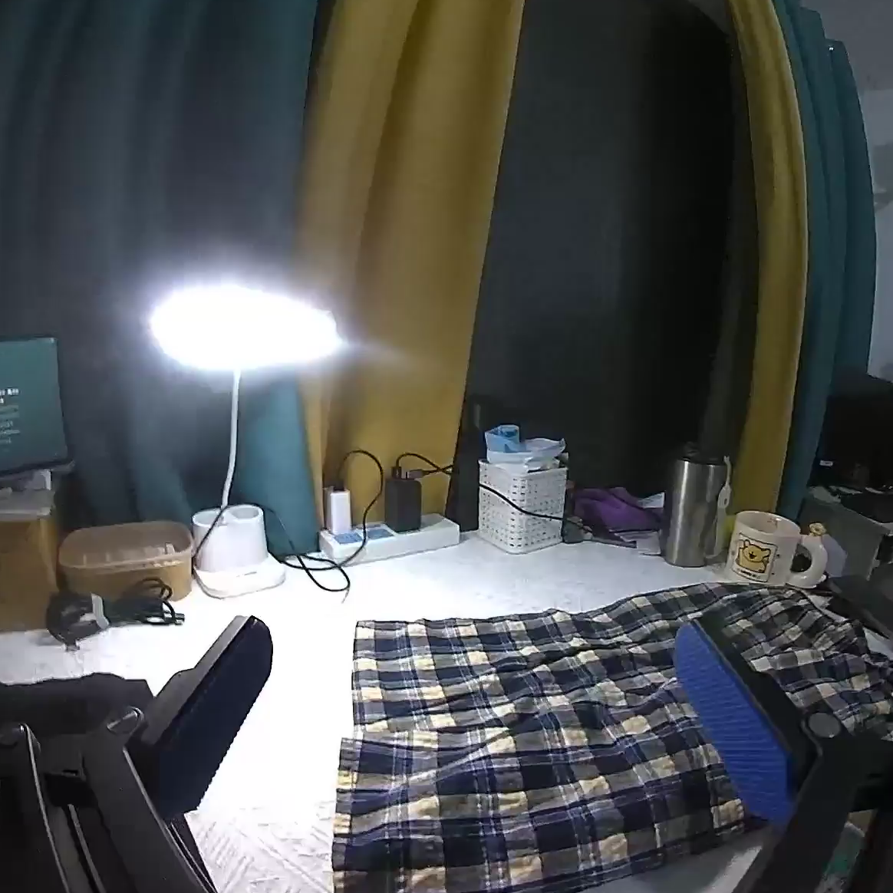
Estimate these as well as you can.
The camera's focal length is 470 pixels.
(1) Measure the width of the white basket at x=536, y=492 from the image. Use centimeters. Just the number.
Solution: 11.9
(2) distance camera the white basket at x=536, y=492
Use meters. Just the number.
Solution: 0.634
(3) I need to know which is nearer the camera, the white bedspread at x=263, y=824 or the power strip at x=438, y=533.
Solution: white bedspread
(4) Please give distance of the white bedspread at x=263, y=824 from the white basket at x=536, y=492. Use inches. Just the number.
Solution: 20.2
